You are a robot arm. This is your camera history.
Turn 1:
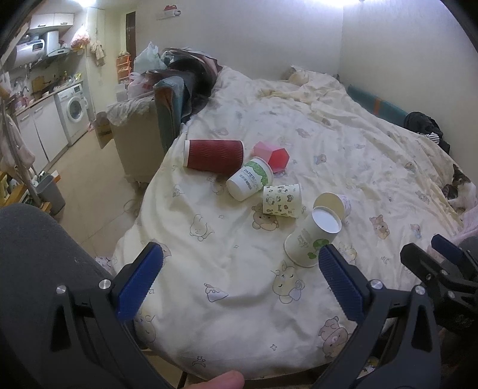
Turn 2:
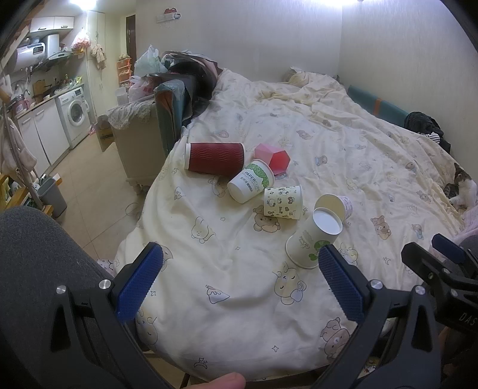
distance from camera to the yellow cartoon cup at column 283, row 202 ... 13 inches
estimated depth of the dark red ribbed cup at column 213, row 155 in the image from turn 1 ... 15 inches
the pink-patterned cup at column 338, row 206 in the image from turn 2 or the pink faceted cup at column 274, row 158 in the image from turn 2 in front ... the pink-patterned cup
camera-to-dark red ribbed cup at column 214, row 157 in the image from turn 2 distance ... 15 inches
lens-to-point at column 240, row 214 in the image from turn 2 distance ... 14 inches
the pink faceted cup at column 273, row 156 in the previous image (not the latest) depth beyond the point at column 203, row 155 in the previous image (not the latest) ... 3 inches
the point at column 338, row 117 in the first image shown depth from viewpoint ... 34 inches
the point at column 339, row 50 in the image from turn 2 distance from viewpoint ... 51 inches
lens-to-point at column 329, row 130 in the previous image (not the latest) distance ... 28 inches
